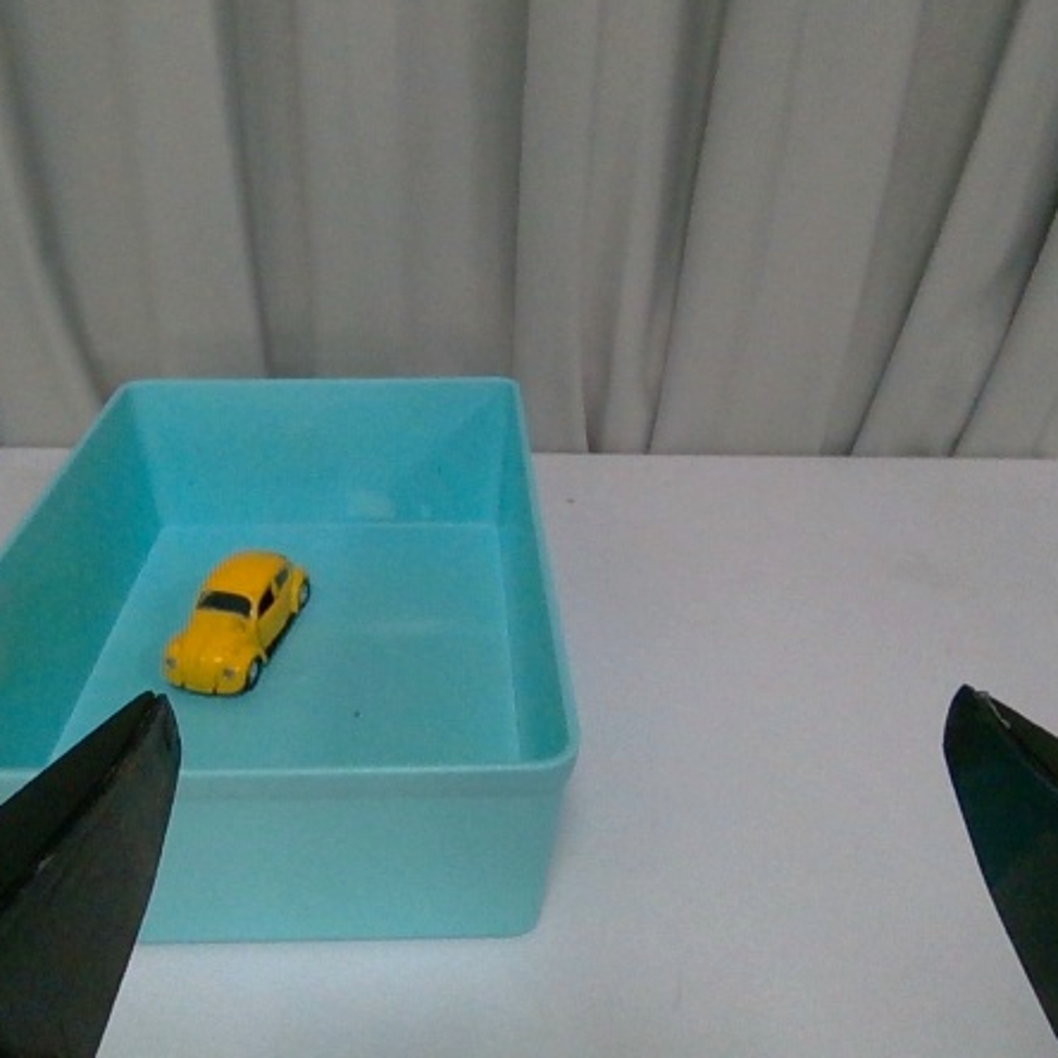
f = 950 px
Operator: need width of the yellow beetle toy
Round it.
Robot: 4 centimeters
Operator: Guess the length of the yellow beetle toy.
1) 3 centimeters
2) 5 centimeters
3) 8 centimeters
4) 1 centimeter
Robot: 3
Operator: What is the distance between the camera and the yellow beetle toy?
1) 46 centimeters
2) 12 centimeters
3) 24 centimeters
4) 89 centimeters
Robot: 1
